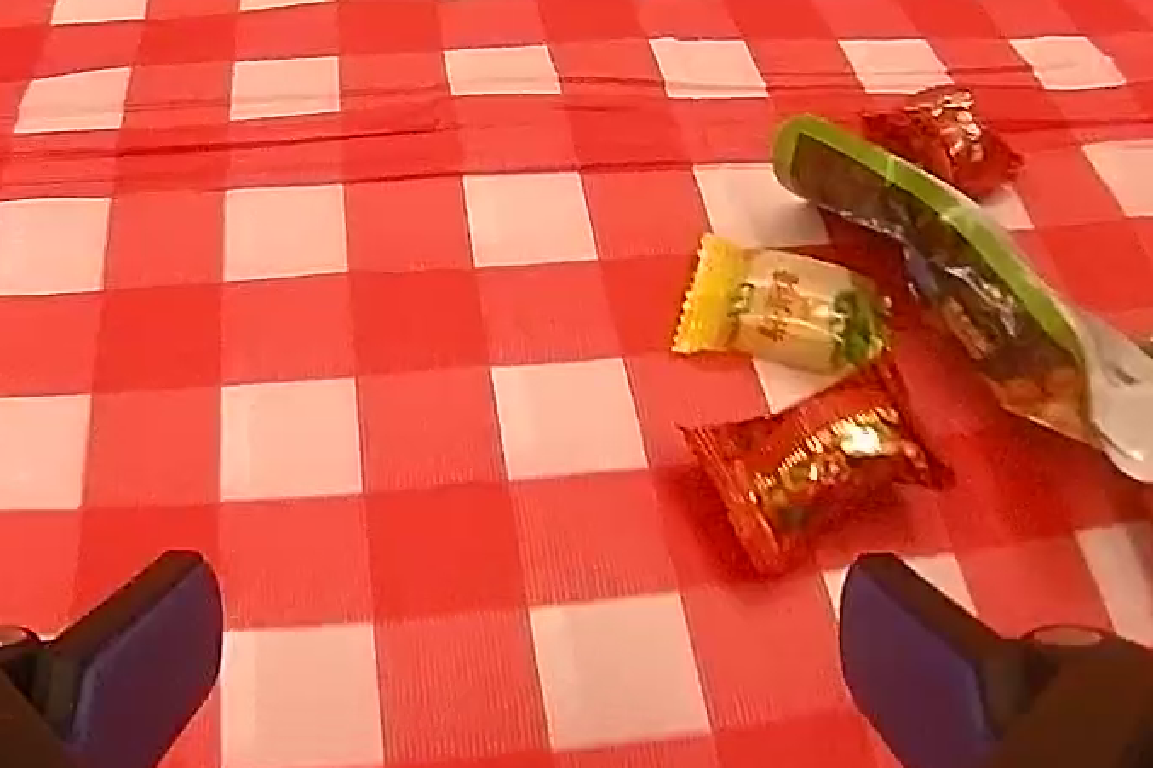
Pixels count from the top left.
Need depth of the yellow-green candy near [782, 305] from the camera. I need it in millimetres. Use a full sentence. Relative to the camera, the yellow-green candy near [782, 305] sits at a depth of 260 millimetres.
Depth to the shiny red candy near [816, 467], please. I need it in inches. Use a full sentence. From where the picture was taken, the shiny red candy near [816, 467] is about 8.9 inches away.
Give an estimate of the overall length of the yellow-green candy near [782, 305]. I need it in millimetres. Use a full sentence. The estimate for the length of the yellow-green candy near [782, 305] is 44 millimetres.
